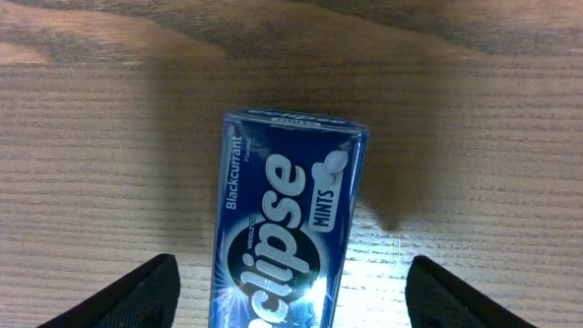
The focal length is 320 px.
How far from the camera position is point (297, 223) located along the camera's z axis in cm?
8.6

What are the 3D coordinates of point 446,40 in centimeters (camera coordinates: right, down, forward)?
(4.6, -3.7, 9.5)

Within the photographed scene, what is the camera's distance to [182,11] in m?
0.10

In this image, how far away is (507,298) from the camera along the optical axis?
0.11 m

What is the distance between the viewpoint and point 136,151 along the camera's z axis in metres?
0.11

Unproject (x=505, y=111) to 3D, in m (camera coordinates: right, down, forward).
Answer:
(0.067, -0.016, 0.099)

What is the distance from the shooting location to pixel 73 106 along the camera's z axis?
107mm

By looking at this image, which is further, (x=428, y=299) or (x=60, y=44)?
(x=60, y=44)

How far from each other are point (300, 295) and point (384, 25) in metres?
0.08

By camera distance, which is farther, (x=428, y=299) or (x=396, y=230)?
(x=396, y=230)

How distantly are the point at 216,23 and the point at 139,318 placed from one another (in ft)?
0.28

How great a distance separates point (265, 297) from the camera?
93 millimetres

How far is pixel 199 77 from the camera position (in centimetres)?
10.2

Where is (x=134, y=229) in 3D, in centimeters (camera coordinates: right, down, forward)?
(-5.8, 2.4, 11.7)

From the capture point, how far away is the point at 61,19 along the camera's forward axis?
10.1 cm

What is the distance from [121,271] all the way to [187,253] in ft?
0.09

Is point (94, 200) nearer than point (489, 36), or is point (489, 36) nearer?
point (489, 36)

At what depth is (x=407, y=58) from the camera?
0.10m

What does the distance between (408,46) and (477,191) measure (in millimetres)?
52

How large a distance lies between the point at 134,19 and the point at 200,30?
22mm

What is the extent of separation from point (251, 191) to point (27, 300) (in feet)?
0.38
